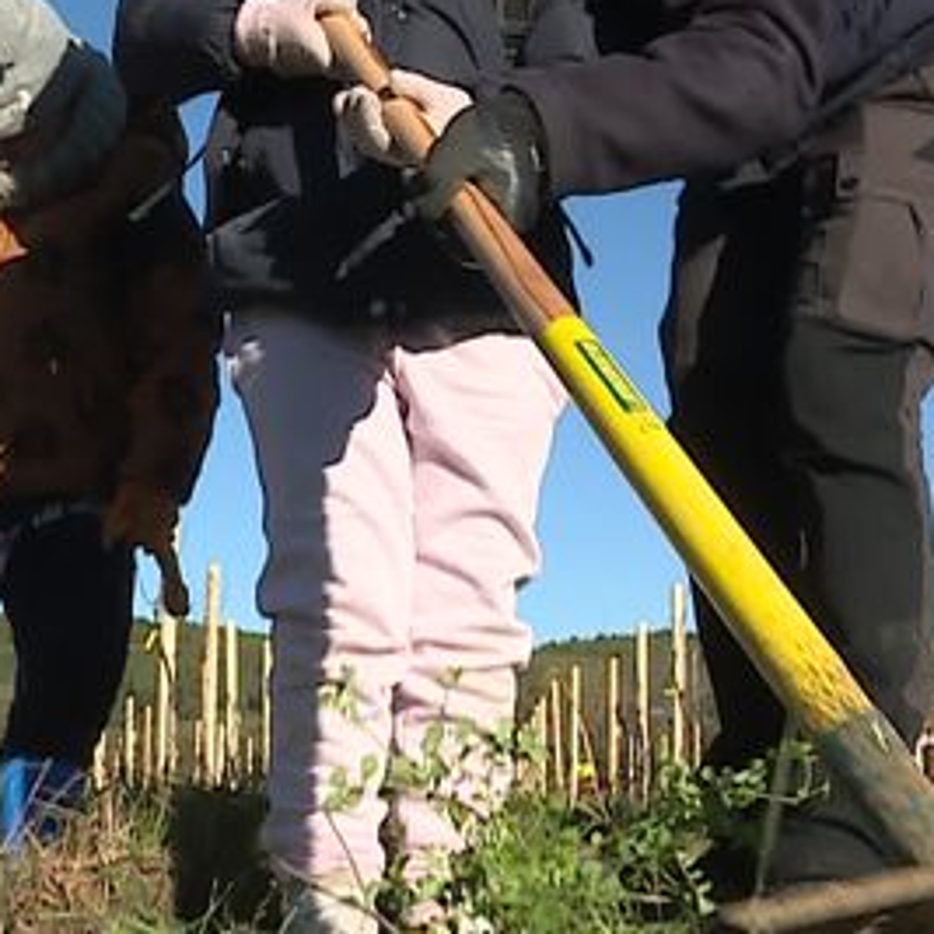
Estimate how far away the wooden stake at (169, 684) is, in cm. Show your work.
Opposite edges: (168, 614), (166, 778)
Real span ≈ 26.3 cm
Span in pixels = √((168 - 166)² + (778 - 614)²) = 164 px
Focal length ≈ 2160 px
Depth = focal length · real span / span in pixels = 2160 · 26.3 / 164 = 346.4 cm
